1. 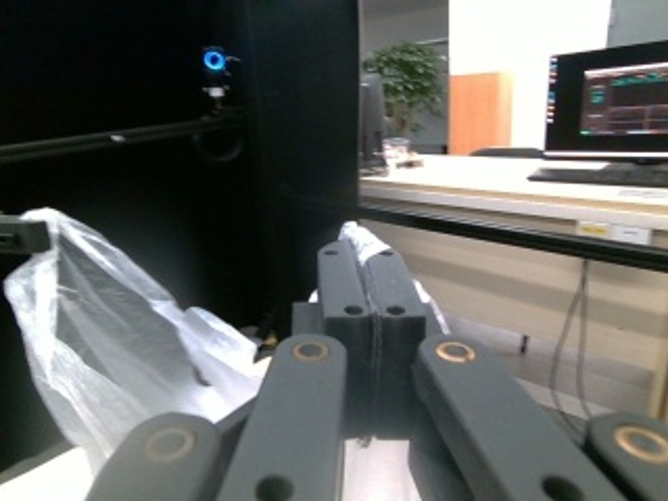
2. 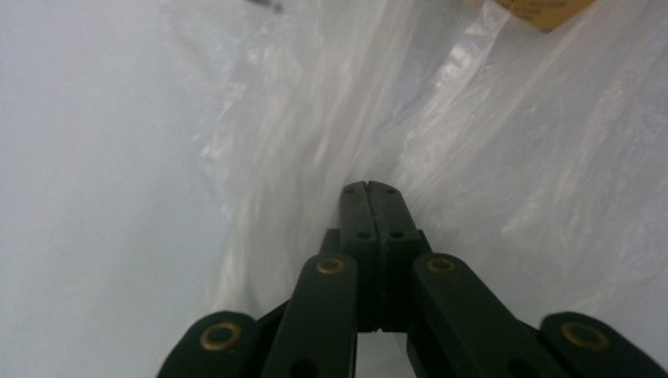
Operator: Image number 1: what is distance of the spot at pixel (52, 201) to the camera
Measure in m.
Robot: 1.22
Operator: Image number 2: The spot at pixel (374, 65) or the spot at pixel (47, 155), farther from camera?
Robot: spot at pixel (47, 155)
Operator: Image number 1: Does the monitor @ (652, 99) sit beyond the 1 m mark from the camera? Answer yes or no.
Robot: Yes.
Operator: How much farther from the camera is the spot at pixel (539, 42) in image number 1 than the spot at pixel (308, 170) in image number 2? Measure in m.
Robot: 3.58
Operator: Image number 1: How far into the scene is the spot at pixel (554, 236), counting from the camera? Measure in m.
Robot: 1.03
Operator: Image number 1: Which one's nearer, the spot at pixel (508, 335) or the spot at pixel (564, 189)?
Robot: spot at pixel (564, 189)
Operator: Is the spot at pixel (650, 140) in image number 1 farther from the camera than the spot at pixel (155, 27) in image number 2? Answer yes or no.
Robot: Yes.
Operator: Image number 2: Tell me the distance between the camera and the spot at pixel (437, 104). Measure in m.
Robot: 0.11
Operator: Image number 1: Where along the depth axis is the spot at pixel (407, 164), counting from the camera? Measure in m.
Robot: 2.05
